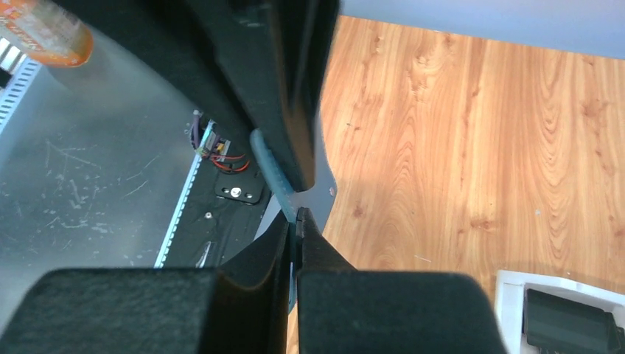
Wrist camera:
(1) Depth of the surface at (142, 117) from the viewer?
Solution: 51.2 cm.
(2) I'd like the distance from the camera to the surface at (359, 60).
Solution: 53.0 cm.
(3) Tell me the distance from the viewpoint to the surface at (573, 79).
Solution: 49.7 cm.
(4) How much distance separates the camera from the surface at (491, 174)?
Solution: 45.4 cm.
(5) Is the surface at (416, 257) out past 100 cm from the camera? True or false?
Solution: False.
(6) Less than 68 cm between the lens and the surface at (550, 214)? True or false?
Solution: True.
